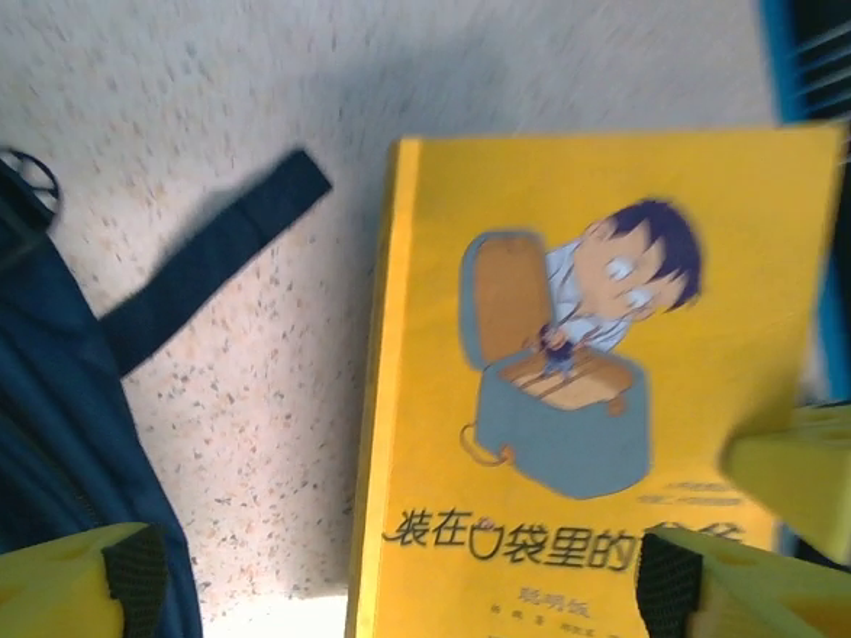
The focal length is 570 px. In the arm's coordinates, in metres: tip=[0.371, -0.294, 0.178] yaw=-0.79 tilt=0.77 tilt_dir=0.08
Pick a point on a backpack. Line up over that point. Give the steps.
Backpack: at (35, 457)
Where the gripper would land: (188, 458)
Offset right in the picture: about -0.054 m
Offset up in the picture: about 0.008 m
Picture right, in the arm's axes = (cos(yaw), sin(yaw)) = (cos(-0.79), sin(-0.79)) = (0.704, -0.710)
Picture up, in the arm's axes = (-sin(yaw), cos(yaw)) = (0.710, 0.704)
Move = offset right * picture right + offset up * picture up = -0.054 * (0.704, -0.710) + 0.008 * (0.710, 0.704) = (-0.032, 0.044) m
New position = tip + move = (0.371, -0.294) + (-0.032, 0.044) = (0.339, -0.250) m
Length of the move = sqrt((-0.032)^2 + 0.044^2) = 0.054 m
Lined up before moving (within 0.02 m)? 0.054 >= 0.02, so no
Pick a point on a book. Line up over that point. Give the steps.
Book: at (593, 303)
Where the gripper would land: (188, 458)
Offset right in the picture: about 0.114 m
Offset up in the picture: about 0.059 m
Picture right, in the arm's axes = (cos(yaw), sin(yaw)) = (cos(-0.79), sin(-0.79)) = (0.704, -0.710)
Picture up, in the arm's axes = (-sin(yaw), cos(yaw)) = (0.710, 0.704)
Move = offset right * picture right + offset up * picture up = 0.114 * (0.704, -0.710) + 0.059 * (0.710, 0.704) = (0.122, -0.039) m
New position = tip + move = (0.371, -0.294) + (0.122, -0.039) = (0.493, -0.333) m
Length of the move = sqrt(0.122^2 + (-0.039)^2) = 0.128 m
Lined up before moving (within 0.02 m)? 0.128 >= 0.02, so no
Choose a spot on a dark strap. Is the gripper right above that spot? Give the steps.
Dark strap: at (151, 315)
Where the gripper would land: (188, 458)
Offset right in the picture: about -0.017 m
Offset up in the picture: about 0.059 m
Picture right, in the arm's axes = (cos(yaw), sin(yaw)) = (cos(-0.79), sin(-0.79)) = (0.704, -0.710)
Picture up, in the arm's axes = (-sin(yaw), cos(yaw)) = (0.710, 0.704)
Move = offset right * picture right + offset up * picture up = -0.017 * (0.704, -0.710) + 0.059 * (0.710, 0.704) = (0.030, 0.054) m
New position = tip + move = (0.371, -0.294) + (0.030, 0.054) = (0.401, -0.240) m
Length of the move = sqrt(0.030^2 + 0.054^2) = 0.062 m
Lined up (within 0.02 m)? 0.062 >= 0.02, so no
